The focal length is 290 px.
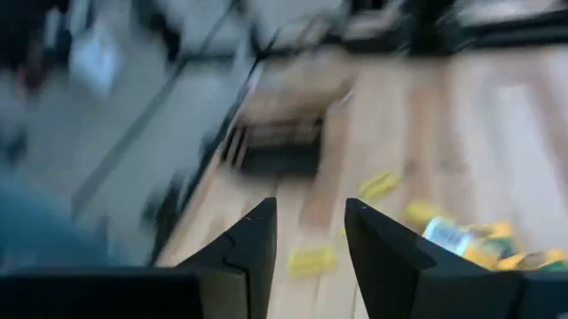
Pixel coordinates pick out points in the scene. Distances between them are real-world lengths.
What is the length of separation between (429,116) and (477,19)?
0.30 m

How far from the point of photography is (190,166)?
1.714ft

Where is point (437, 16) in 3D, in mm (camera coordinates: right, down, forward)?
(291, -273, 540)

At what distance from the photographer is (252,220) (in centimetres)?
8.4

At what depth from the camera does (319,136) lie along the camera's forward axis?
448 millimetres

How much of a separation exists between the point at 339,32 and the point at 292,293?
0.57 metres

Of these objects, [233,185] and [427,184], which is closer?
[427,184]

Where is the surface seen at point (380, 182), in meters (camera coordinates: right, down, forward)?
(0.133, 0.030, 0.398)

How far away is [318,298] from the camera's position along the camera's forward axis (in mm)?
330

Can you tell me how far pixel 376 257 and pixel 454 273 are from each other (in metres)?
0.02

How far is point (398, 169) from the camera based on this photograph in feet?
1.36

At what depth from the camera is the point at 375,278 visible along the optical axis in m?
0.08

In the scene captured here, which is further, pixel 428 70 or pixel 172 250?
pixel 428 70

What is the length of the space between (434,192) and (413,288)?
1.193ft

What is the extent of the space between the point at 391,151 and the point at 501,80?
0.778 feet

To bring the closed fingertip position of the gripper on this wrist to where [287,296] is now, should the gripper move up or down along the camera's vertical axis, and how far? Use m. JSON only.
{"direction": "down", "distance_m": 0.143}

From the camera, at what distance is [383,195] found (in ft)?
1.29

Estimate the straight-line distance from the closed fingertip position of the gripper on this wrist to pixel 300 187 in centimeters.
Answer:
32.7

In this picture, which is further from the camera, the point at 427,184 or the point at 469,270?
the point at 427,184

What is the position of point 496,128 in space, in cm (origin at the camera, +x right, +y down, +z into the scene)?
(31.1, -4.6, 41.8)

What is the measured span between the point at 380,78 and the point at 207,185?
0.38 m

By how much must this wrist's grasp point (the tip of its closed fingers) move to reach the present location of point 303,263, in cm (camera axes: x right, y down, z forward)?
(1.3, 10.7, 23.9)

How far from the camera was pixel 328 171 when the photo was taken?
443 millimetres

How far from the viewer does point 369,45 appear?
0.60m

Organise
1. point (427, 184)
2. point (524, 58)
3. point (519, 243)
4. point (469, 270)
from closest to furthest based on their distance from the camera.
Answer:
1. point (469, 270)
2. point (519, 243)
3. point (427, 184)
4. point (524, 58)

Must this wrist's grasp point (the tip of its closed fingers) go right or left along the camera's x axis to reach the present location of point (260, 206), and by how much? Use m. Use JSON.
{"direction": "left", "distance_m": 0.018}

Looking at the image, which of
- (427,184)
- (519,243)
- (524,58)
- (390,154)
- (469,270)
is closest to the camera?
(469,270)
